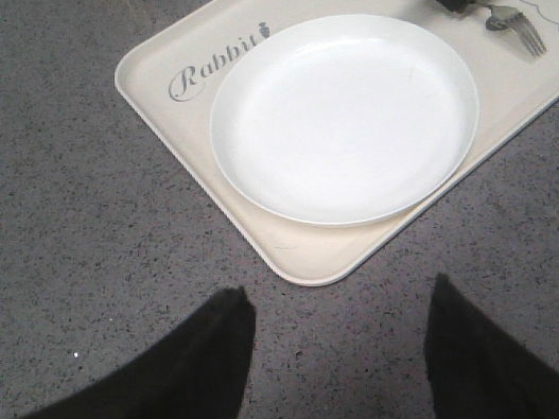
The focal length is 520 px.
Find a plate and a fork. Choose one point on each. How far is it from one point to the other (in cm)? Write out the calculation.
Plate: pixel (345, 118), depth: about 37.2 cm
Fork: pixel (505, 17), depth: about 40.8 cm
Difference in the image plane: about 15.1 cm
Depth difference = 40.8 - 37.2 = 3.6 cm
Total distance = sqrt(difference in the image plane^2 + depth difference^2) = sqrt(15.1^2 + 3.6^2) = 15.5 cm
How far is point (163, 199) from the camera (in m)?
0.359
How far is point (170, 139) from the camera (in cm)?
38.2
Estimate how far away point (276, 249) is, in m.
0.326
